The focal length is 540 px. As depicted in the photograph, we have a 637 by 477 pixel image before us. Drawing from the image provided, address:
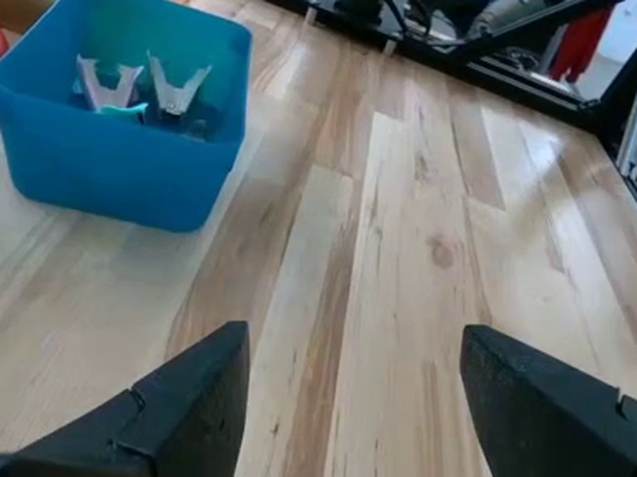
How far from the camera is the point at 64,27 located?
0.355 m

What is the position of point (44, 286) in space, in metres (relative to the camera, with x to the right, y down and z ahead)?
(-0.133, 0.023, 0.257)

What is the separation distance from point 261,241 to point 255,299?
5.1cm

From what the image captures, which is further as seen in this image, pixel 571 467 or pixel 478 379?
pixel 478 379

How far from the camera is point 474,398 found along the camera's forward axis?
9.8cm

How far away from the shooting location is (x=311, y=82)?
556 millimetres

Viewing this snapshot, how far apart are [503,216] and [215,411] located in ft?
1.431

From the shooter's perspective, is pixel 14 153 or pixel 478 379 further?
pixel 14 153

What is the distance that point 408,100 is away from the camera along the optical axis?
612 millimetres

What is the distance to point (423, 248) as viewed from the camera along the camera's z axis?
1.294 ft

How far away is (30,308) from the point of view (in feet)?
0.805

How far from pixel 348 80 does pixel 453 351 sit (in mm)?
366

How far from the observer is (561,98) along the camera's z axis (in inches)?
30.26

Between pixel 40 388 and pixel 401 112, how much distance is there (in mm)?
460

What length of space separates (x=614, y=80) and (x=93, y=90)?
2.141 feet

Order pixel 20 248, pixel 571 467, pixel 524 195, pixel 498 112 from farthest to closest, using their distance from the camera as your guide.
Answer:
pixel 498 112 > pixel 524 195 > pixel 20 248 > pixel 571 467

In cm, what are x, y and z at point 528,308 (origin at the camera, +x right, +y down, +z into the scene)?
(14.9, 5.0, 38.2)

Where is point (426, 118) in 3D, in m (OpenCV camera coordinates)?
(0.116, -0.128, 0.588)

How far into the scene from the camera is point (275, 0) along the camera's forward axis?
711 millimetres

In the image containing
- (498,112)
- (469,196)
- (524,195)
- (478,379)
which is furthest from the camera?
(498,112)

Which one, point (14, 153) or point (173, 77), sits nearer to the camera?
point (14, 153)

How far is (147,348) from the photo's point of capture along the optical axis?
0.250 metres

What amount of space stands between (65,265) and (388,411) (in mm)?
181
